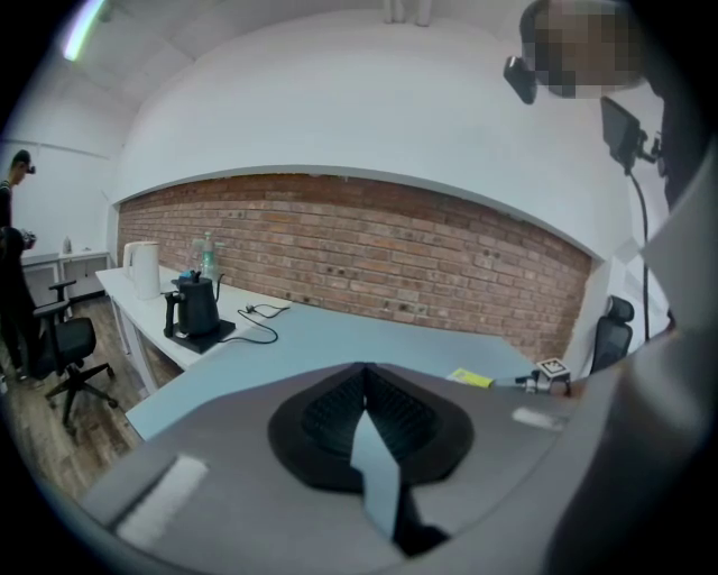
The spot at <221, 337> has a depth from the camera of 417 millimeters.
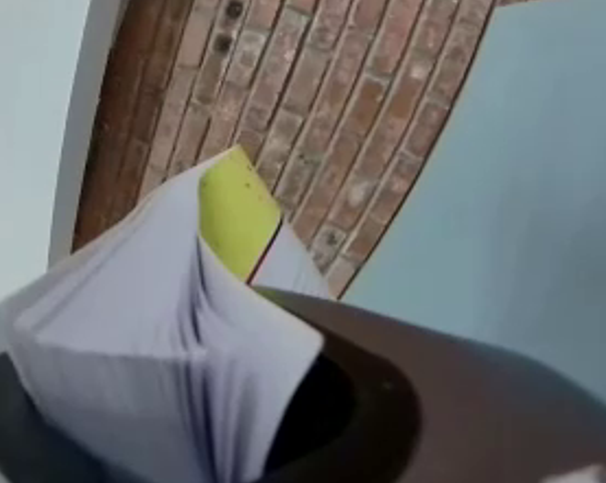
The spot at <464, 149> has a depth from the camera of 504 millimeters.
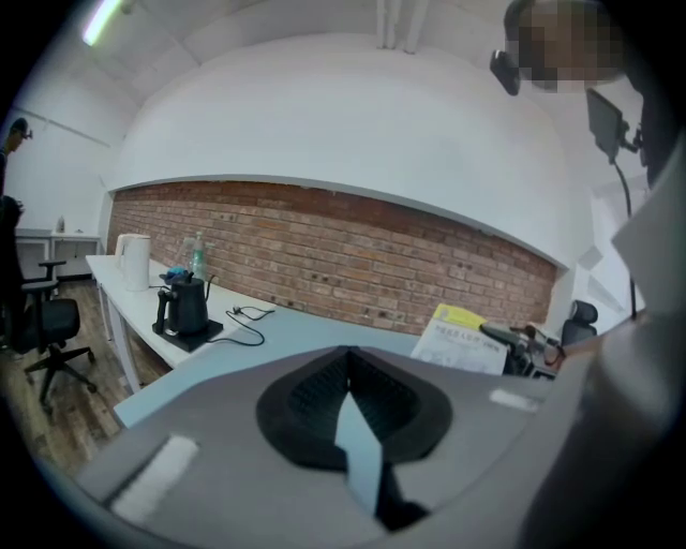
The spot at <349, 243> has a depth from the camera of 817 millimeters.
